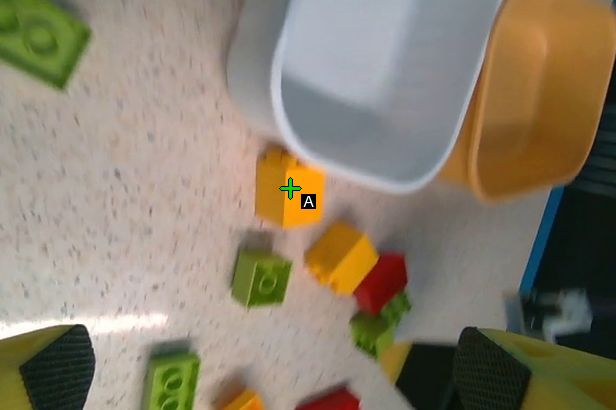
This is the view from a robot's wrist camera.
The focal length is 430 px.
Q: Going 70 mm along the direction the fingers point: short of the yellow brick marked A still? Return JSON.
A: {"answer": true}
